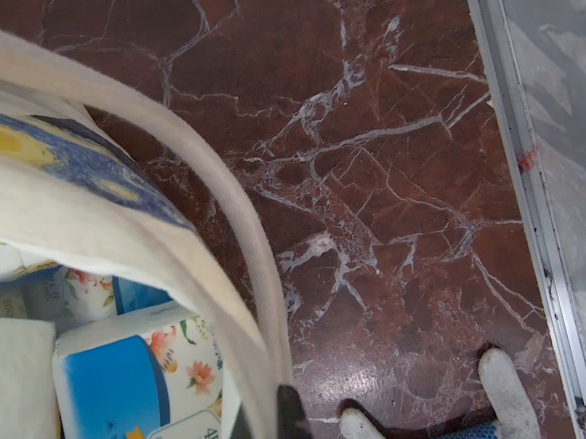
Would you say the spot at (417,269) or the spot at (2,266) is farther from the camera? spot at (417,269)
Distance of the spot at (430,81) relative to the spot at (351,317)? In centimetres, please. 20.6
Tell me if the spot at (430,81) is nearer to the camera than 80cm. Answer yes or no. Yes.
